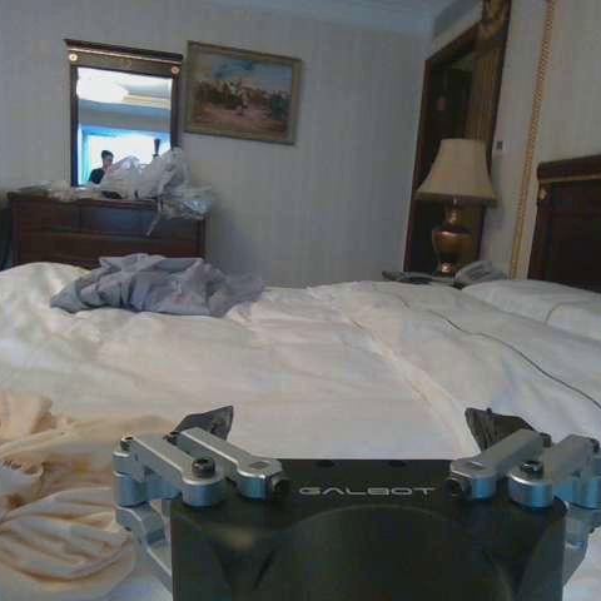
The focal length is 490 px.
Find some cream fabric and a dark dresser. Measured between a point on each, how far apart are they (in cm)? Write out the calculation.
Cream fabric: at (24, 529), depth ≈ 33.3 cm
Dark dresser: at (77, 232), depth ≈ 305.3 cm
Difference in the image plane ≈ 148.0 cm
Depth difference = 305.3 - 33.3 = 272.0 cm
Distance = √(difference in the image plane² + depth difference²) = √(148.0² + 272.0²) = 309.7 cm
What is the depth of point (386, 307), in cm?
123.6
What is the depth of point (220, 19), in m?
3.44
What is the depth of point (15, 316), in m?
1.04
